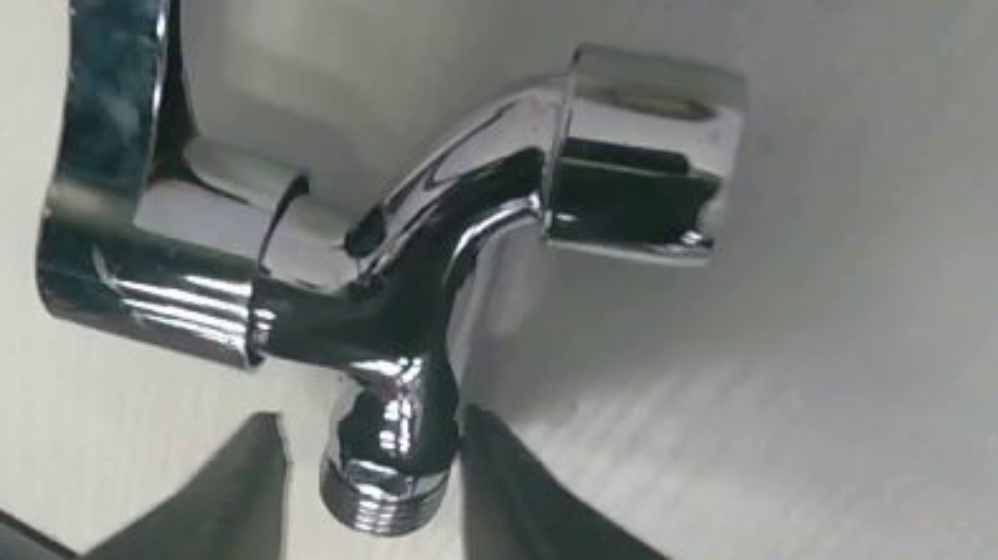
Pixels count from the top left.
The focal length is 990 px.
(1) Looking at this photo, what's the depth of the chrome faucet, in centimetres? Use a full sentence.
Solution: Seen from the camera, the chrome faucet lies at a depth of 12.8 centimeters.
(2) Should the end effector go left or right so it's aligned with the chrome faucet? Use a full sentence.
Solution: With the gripper as reference, the chrome faucet sits to the left.
